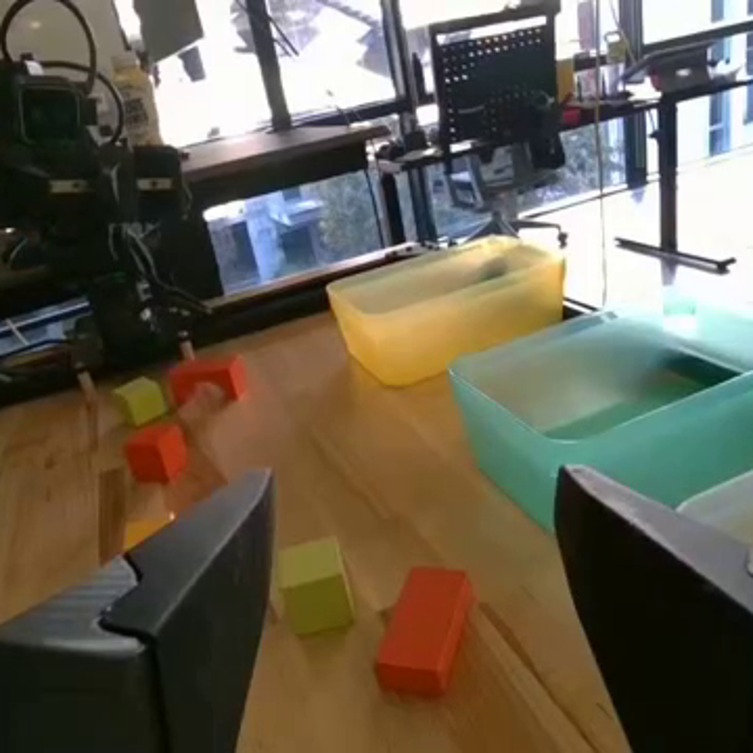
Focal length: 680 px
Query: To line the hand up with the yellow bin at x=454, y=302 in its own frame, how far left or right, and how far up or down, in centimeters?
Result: Right 6.4cm, then down 7.5cm.
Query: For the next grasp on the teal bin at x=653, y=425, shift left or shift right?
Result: Right.
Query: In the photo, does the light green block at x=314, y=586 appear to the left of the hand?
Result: Yes.
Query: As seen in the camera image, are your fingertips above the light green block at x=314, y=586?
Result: Yes.
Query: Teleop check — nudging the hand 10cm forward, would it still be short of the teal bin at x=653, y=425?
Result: Yes.
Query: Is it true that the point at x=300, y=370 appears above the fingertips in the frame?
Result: Yes.
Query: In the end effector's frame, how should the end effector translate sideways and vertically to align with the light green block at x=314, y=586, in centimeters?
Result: Left 3.2cm, then down 14.6cm.
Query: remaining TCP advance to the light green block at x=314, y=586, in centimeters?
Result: Approximately 16.7cm.
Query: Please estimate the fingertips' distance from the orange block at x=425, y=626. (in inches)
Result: Approximately 8.3in.
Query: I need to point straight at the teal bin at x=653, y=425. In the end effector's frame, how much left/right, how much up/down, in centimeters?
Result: Right 12.9cm, then down 7.8cm.
